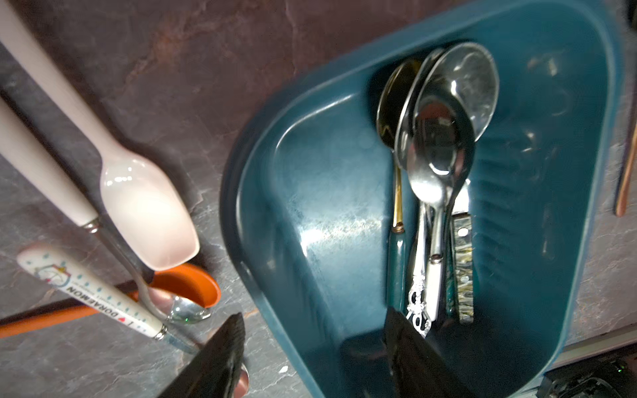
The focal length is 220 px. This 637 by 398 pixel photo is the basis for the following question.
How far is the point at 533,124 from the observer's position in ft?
0.383

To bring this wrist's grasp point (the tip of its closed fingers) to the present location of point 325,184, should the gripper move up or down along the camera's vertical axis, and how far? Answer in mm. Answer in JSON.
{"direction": "up", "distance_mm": 58}

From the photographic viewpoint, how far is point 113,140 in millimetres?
112

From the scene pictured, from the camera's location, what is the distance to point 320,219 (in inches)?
6.13

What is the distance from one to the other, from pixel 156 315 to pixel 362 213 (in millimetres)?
153

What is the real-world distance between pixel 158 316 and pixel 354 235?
14.3 centimetres

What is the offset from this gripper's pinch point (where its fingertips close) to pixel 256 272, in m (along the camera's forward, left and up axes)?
(-0.008, 0.023, 0.023)

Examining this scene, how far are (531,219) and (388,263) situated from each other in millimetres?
94

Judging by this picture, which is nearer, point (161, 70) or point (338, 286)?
point (161, 70)

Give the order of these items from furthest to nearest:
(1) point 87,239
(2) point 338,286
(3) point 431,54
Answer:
(2) point 338,286
(1) point 87,239
(3) point 431,54

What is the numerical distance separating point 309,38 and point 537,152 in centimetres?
13.6

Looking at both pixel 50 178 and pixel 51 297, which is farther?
pixel 51 297

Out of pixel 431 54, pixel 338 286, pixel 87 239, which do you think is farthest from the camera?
pixel 338 286

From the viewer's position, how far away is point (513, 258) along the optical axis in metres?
0.160

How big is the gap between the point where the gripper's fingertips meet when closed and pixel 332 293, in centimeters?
9.1

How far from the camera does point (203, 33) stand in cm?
10.9

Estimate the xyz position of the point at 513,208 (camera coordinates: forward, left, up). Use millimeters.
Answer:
(147, -130, -7)

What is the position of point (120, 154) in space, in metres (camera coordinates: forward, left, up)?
(0.114, 0.100, 0.020)

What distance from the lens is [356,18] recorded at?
11.9cm

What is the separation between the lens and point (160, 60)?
11.0 cm

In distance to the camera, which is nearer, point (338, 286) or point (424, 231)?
point (424, 231)

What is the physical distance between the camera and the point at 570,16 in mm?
76

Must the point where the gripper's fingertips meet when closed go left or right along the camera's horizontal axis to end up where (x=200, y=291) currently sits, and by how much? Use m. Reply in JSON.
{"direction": "left", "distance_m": 0.075}

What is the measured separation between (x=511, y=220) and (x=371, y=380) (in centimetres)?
16.3

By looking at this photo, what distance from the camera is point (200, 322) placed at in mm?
169

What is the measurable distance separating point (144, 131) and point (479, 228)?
23.4cm

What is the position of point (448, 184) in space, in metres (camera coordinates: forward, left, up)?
(0.128, -0.076, 0.007)
